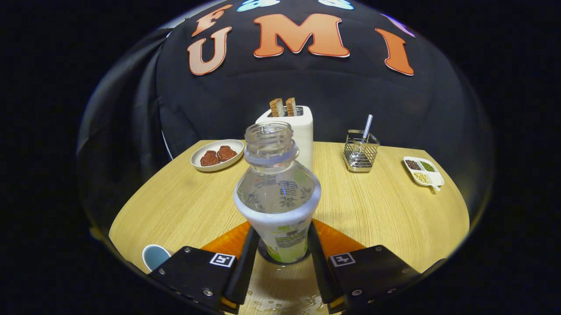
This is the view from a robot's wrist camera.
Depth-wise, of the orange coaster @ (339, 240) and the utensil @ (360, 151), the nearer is the orange coaster.
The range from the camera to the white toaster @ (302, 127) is 25 centimetres.
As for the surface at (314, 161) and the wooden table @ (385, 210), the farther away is the surface at (314, 161).
